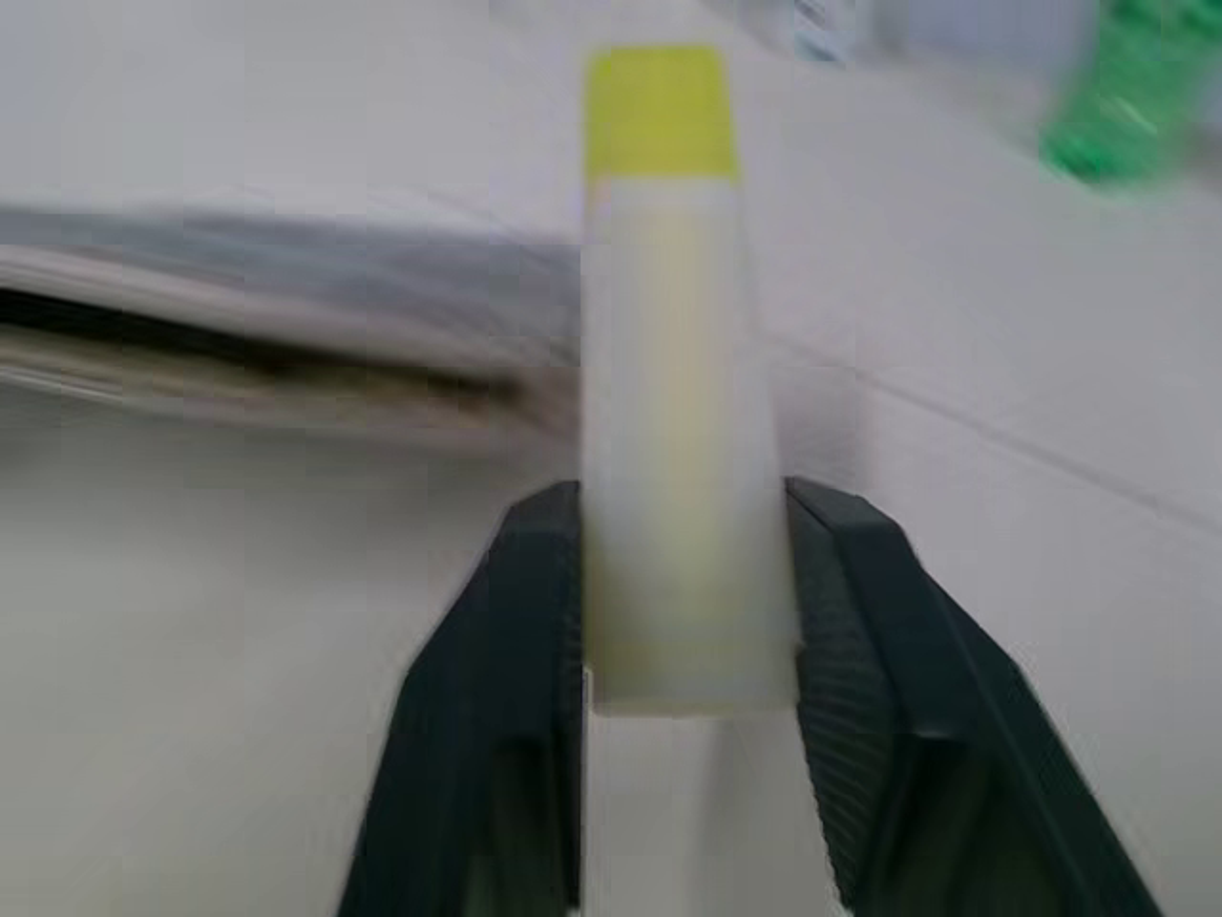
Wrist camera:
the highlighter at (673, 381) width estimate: 2.3 centimeters
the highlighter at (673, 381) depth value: 9.4 centimeters
